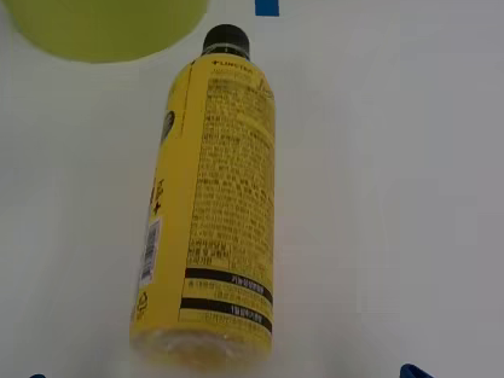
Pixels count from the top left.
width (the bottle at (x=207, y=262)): 0.06 m
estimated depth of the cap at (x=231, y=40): 0.28 m
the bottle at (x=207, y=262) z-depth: 0.19 m
